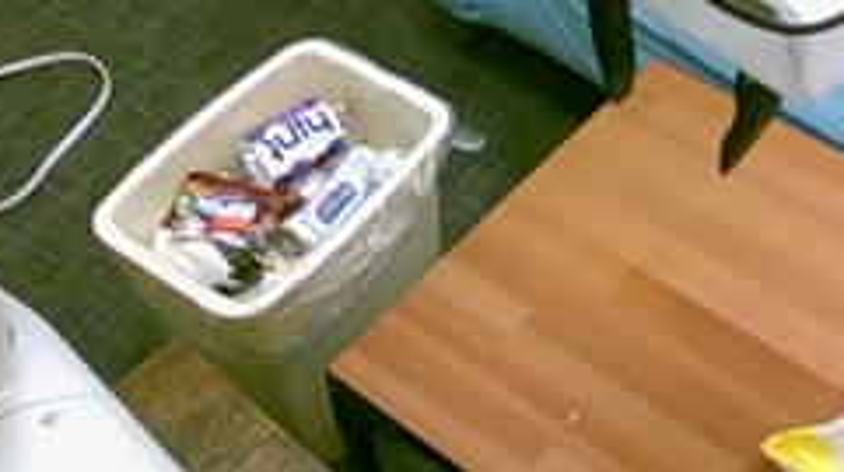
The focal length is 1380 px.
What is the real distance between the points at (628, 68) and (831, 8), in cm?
18.6
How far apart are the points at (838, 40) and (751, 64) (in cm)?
6.2
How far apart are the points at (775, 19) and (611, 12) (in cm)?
13.6
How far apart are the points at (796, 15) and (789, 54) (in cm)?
3.3
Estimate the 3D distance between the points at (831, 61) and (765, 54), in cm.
3.7
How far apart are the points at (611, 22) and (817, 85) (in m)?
0.157
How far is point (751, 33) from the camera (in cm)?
71.7
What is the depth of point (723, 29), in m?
0.732
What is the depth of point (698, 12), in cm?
74.0
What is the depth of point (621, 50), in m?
0.823
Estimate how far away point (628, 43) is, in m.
0.825
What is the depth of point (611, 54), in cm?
83.3
